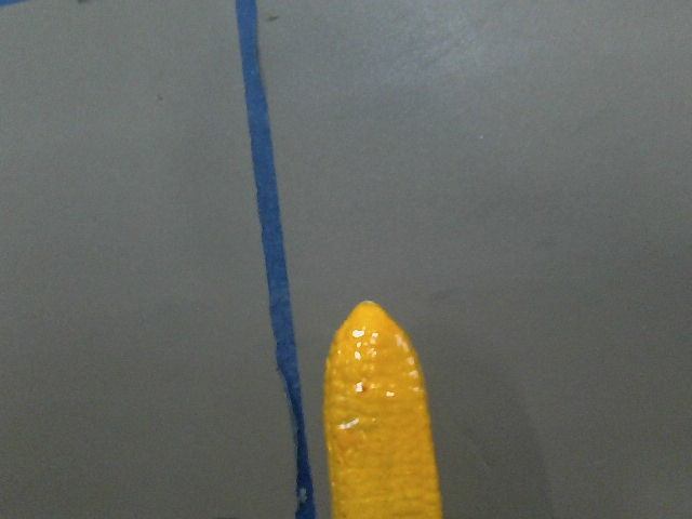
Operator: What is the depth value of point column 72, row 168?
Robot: That's 23.6 centimeters.
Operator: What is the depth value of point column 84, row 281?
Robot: That's 23.4 centimeters.
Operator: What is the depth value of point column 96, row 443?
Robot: That's 23.1 centimeters.
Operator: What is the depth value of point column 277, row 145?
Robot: That's 22.5 centimeters.
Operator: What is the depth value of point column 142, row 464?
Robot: That's 22.8 centimeters.
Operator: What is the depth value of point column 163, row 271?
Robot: That's 22.9 centimeters.
